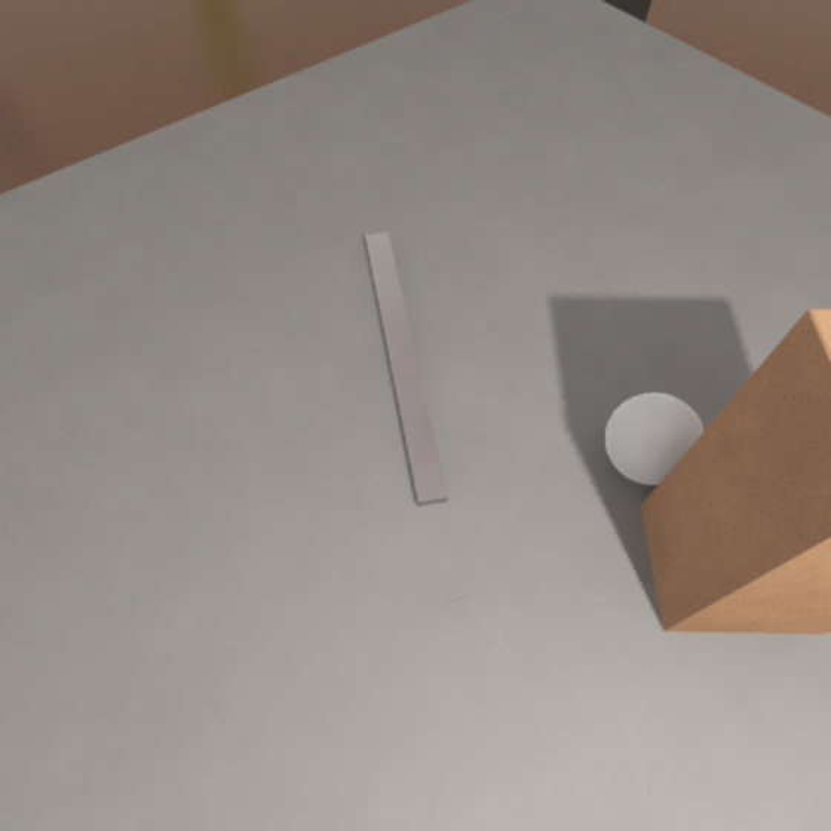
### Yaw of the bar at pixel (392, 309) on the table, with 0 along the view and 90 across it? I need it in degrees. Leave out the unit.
11

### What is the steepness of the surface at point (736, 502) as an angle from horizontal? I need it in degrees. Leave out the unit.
90

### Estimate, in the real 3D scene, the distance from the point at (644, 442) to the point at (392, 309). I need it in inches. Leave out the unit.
8.1

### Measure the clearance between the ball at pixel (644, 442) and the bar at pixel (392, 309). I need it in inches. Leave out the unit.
4.0

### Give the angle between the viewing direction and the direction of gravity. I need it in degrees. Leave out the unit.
31

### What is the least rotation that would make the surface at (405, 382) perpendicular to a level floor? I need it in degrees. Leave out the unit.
90

